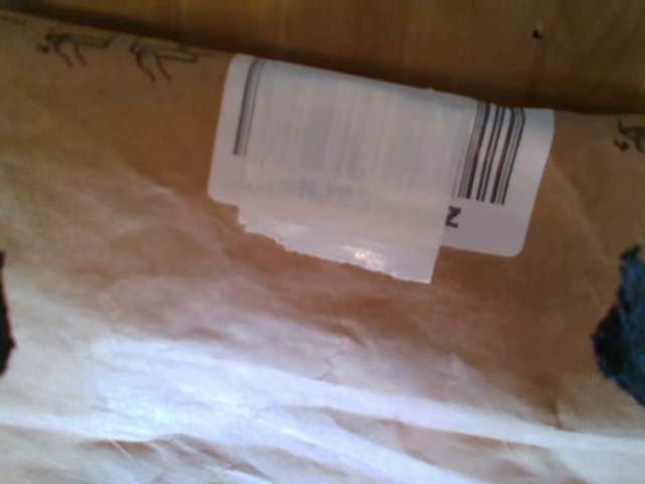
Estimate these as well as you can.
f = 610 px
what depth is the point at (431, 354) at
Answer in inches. 5.9 inches
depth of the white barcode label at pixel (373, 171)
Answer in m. 0.139 metres
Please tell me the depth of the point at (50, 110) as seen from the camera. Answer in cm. 14.9 centimetres
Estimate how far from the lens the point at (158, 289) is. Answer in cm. 15.9 centimetres
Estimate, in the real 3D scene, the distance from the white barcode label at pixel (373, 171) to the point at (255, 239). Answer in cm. 3.2 centimetres
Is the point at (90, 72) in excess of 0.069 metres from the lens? yes
